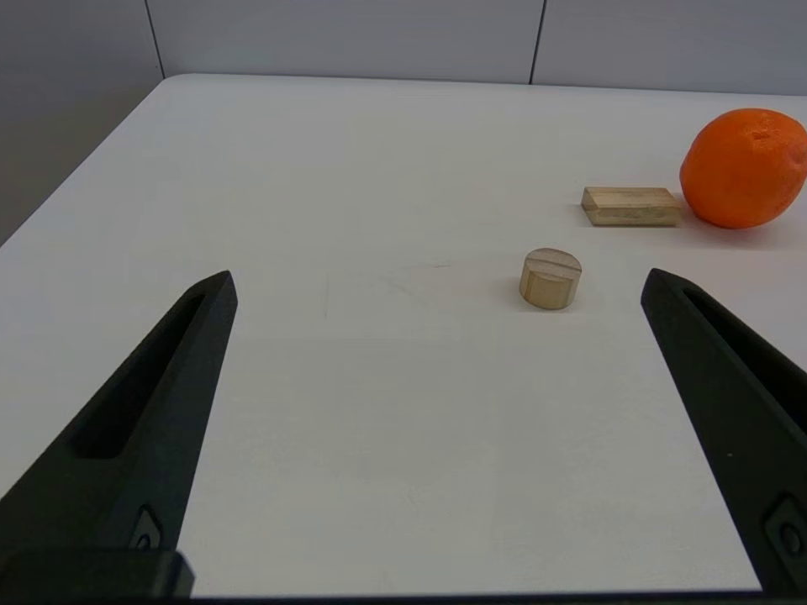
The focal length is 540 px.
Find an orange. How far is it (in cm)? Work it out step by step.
Pixel: (746, 165)
Opposite edges: (693, 141), (798, 193)
Apparent span = √((798 − 693)² + (193 − 141)²) = 117 px
Actual span ≈ 7.1 cm
Depth = focal length × actual span ÷ apparent span = 540 × 7.1 ÷ 117 = 32.8 cm
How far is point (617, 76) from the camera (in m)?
0.589
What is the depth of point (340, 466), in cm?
22.4
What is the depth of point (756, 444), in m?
0.083
